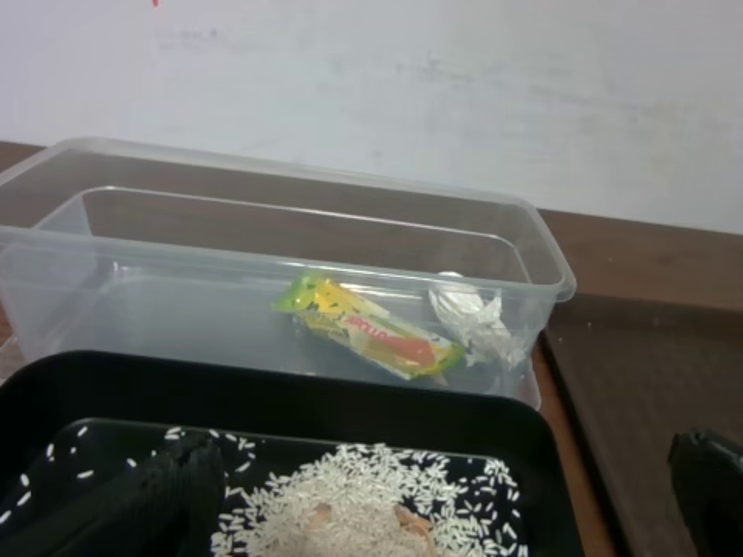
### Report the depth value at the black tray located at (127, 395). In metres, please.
The depth is 0.263 m.

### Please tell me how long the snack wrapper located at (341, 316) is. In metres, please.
It comes to about 0.102 m.

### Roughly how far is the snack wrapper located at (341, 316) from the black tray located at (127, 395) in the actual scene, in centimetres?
That's roughly 12.0 cm.

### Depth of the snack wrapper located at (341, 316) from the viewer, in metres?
Close to 0.270 m.

